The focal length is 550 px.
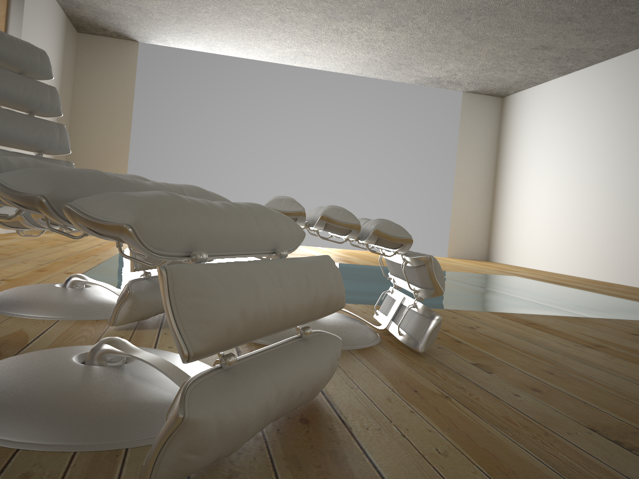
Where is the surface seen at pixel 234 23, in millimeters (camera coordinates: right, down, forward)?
(-937, -2197, 6087)

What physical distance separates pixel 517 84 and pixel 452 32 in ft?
7.11

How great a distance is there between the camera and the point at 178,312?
69 centimetres

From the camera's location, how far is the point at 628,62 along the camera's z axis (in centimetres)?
586

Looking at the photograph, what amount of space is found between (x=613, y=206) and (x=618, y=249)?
465mm

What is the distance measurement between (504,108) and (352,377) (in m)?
7.63

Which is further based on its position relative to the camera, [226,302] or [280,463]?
[280,463]

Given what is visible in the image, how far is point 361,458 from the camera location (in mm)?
885

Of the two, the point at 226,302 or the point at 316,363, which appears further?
the point at 316,363

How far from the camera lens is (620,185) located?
5.81m

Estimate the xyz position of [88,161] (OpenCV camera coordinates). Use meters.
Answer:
(-2.93, -0.78, 7.02)

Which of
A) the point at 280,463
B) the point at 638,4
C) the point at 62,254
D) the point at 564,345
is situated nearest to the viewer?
the point at 280,463

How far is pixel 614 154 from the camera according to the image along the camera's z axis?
594cm

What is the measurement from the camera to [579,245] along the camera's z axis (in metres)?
6.35

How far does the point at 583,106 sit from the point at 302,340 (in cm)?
645

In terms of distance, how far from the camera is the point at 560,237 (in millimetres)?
6683

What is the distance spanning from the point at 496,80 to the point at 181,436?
7.49m

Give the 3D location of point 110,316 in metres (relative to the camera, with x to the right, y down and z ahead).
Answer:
(-0.60, 0.27, 1.60)

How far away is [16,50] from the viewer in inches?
81.1

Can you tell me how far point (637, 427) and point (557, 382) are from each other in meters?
0.32

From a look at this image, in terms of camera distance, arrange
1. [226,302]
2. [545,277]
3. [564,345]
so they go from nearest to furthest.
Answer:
[226,302] < [564,345] < [545,277]

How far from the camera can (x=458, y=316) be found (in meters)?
2.49

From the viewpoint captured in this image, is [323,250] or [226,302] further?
[323,250]
